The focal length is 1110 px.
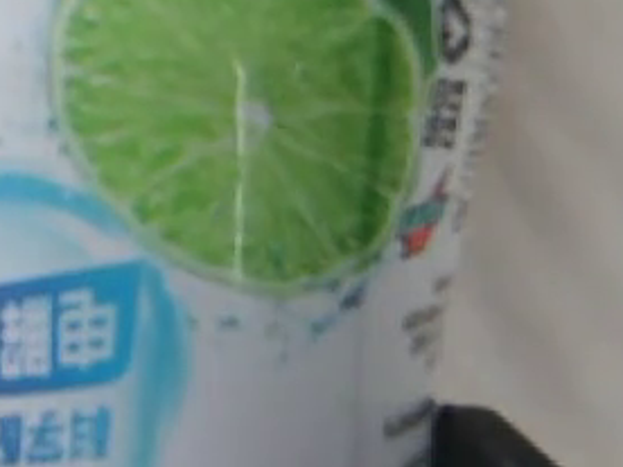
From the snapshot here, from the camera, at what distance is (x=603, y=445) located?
335mm

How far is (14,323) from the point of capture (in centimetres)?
8.6

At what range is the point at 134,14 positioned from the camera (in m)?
0.080

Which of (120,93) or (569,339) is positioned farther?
(569,339)

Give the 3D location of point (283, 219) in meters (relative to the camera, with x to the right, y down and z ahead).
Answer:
(-0.002, -0.001, 0.086)

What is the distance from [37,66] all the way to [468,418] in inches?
2.31

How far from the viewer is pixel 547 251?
13.00 inches

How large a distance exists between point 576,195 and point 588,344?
0.043 m

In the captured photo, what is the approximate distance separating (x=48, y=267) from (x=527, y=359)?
27.3 cm

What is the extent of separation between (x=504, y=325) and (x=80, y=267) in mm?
271

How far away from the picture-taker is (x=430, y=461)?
0.388ft

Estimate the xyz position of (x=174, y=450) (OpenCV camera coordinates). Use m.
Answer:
(-0.011, 0.017, 0.087)

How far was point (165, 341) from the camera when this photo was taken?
8.5 cm

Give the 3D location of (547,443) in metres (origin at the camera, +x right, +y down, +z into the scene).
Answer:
(0.069, 0.062, 0.345)

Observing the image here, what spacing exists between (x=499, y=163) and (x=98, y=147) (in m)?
0.259

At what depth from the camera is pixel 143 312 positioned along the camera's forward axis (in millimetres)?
85

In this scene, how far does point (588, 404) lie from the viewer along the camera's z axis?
0.334 m

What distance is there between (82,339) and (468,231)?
0.870 feet

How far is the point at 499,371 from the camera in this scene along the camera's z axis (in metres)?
0.348
